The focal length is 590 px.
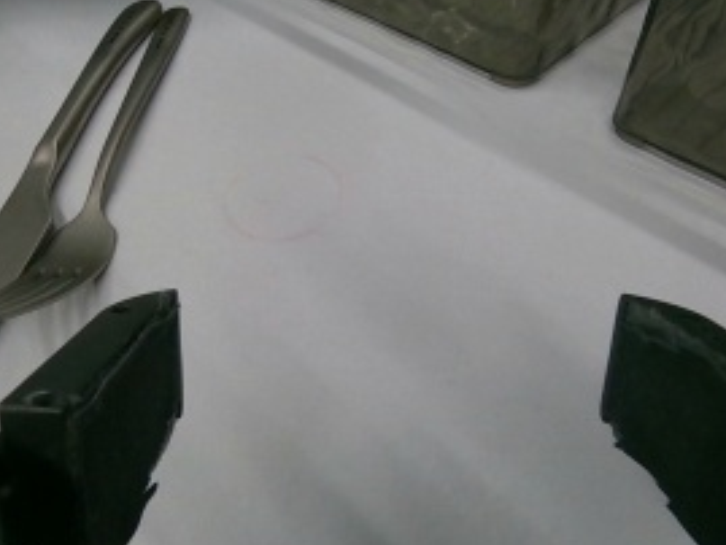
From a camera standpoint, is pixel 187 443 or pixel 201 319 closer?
pixel 187 443

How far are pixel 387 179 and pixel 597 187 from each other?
0.207 ft

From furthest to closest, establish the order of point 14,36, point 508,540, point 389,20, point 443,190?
point 14,36
point 389,20
point 443,190
point 508,540

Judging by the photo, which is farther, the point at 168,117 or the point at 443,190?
the point at 168,117

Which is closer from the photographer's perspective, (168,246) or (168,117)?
(168,246)

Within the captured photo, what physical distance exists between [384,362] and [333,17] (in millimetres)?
170

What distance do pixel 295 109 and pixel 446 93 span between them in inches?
2.16

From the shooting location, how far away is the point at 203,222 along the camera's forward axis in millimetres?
184

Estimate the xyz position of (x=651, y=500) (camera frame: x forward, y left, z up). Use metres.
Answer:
(0.123, -0.060, -0.047)

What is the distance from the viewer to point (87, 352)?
0.069 meters

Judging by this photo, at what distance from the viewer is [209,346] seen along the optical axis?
6.09 inches

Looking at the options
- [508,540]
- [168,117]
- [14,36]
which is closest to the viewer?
[508,540]

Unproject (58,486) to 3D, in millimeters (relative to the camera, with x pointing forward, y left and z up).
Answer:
(59, 32, -22)

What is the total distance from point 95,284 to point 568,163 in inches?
5.87

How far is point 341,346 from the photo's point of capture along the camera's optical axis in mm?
152

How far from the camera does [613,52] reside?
228 mm

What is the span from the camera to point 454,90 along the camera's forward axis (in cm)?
21.4

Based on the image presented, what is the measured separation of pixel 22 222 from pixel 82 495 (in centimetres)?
15.4

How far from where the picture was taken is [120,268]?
0.571 feet

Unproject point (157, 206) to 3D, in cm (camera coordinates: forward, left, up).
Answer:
(19.0, 6.8, 2.2)

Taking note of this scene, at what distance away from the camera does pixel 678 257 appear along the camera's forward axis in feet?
0.528

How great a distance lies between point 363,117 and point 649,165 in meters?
0.094

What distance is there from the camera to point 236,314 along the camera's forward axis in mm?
161
